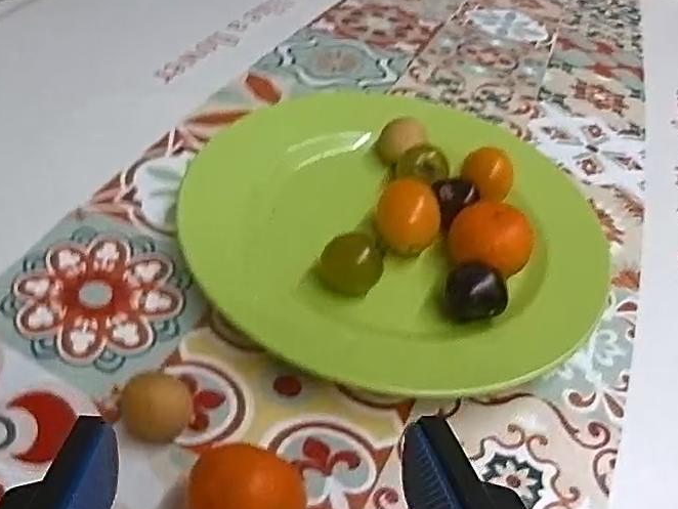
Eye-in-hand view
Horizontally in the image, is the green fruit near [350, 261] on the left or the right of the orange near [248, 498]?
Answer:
right
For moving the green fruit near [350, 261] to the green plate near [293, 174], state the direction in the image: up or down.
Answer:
up
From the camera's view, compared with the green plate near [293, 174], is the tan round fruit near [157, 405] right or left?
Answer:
left
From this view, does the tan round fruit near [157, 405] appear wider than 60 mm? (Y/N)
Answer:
N
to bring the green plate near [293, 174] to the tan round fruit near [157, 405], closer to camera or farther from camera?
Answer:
closer
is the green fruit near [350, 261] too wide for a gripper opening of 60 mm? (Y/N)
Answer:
N
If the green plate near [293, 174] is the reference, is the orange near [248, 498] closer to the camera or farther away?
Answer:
closer
